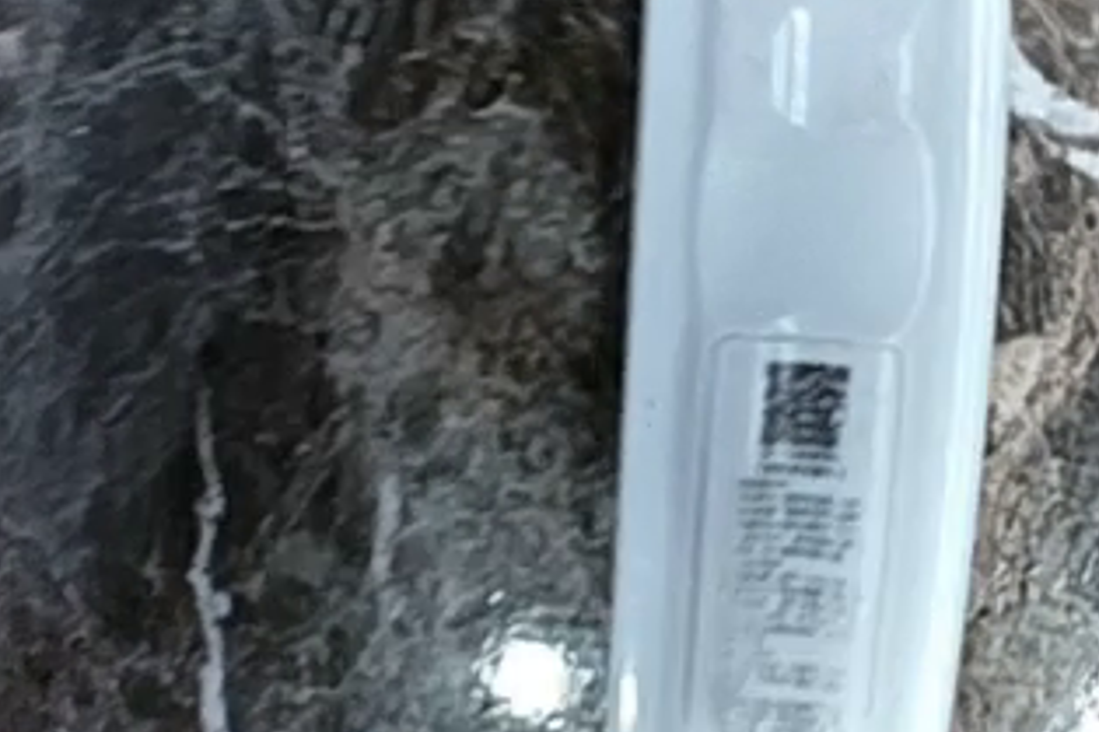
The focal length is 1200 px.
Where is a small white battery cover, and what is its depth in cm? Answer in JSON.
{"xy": [827, 64], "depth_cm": 15.0}
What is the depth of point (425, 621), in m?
0.184
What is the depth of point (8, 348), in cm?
19.7
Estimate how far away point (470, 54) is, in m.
0.179
